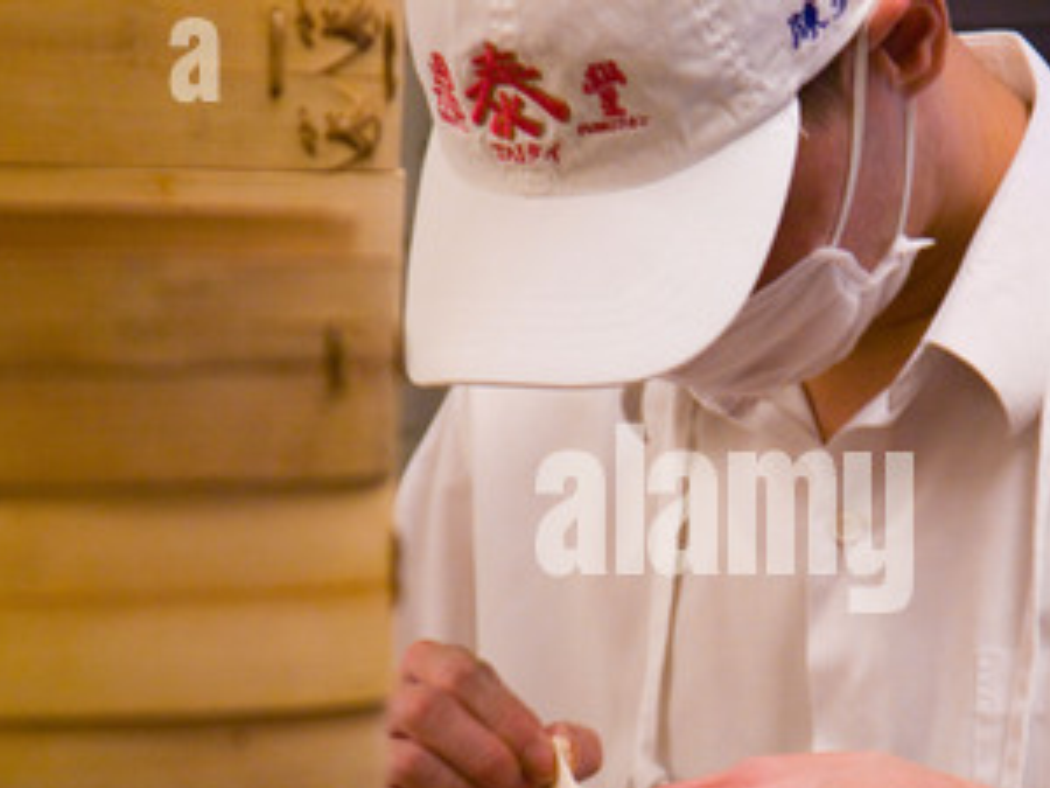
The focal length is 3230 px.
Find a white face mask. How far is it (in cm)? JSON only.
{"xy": [810, 299], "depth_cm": 120.1}
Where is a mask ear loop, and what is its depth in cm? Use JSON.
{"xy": [859, 145], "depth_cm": 119.4}
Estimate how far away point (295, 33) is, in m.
0.80
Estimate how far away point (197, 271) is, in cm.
79.3
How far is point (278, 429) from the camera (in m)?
0.80
